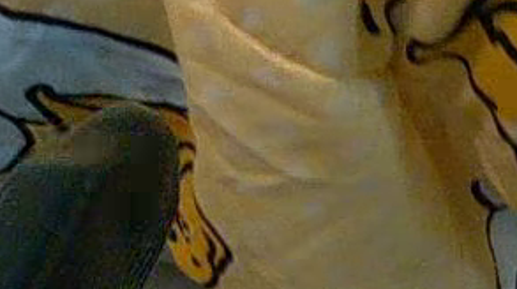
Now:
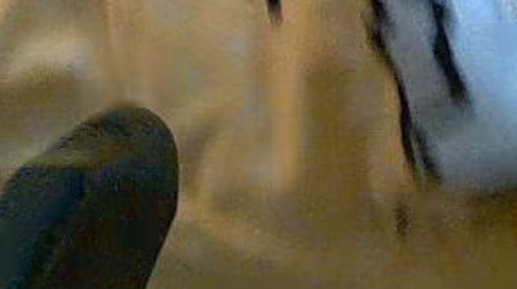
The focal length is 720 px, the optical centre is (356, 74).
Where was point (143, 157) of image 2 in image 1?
on the gripper
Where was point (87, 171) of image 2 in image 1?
on the gripper
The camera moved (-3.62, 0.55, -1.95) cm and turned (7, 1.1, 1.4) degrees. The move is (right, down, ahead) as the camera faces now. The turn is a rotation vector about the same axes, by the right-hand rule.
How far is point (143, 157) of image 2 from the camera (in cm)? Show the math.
In image 1: it moves with the camera, so can't triangulate
Estimated depth: about 9.0 cm
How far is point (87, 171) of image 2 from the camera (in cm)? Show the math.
In image 1: it moves with the camera, so can't triangulate
Estimated depth: about 7.5 cm
